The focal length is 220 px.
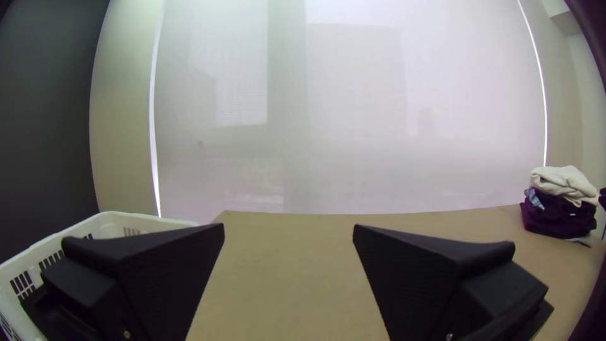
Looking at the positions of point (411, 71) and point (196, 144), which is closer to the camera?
point (411, 71)

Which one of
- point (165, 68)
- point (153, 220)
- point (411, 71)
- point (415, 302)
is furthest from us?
point (165, 68)

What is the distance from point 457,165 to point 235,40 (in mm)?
874

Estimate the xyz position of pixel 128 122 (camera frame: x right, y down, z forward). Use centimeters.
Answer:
(-68.0, -22.4, 72.9)

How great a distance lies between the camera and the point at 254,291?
0.788 ft

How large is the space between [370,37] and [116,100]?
105.8 centimetres

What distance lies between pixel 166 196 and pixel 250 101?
49.3 cm

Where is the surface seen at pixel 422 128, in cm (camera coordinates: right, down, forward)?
(43.4, -14.8, 59.3)

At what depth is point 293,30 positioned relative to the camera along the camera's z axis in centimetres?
57.9

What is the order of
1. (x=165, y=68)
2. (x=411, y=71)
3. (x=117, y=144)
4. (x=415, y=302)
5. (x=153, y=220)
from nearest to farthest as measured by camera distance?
(x=415, y=302), (x=153, y=220), (x=411, y=71), (x=165, y=68), (x=117, y=144)

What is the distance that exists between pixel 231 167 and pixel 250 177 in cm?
7.1

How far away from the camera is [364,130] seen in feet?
2.04

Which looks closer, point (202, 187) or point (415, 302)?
point (415, 302)

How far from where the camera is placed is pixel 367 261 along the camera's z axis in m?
0.09

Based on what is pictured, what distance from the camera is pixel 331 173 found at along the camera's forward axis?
26.02 inches

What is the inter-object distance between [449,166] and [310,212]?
51.4cm

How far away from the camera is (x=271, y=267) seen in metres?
0.29

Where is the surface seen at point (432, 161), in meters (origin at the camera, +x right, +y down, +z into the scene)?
(0.482, -0.044, 0.608)

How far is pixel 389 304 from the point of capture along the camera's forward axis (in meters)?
0.07

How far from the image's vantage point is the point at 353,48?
571 mm

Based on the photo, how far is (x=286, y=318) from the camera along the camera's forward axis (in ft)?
0.65

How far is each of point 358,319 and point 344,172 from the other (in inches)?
19.86

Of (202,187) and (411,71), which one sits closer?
(411,71)
